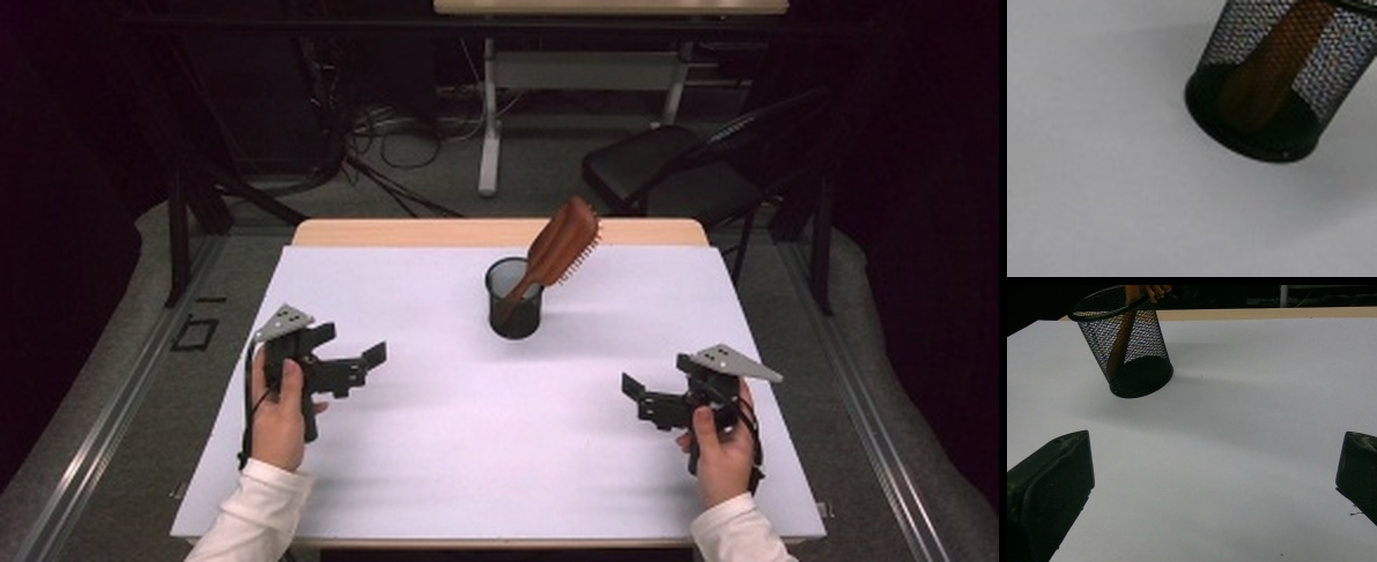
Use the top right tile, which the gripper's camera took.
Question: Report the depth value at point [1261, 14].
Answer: 28.5 cm.

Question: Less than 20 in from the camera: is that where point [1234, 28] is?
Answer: Yep.

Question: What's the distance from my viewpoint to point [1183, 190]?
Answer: 28.7 cm.

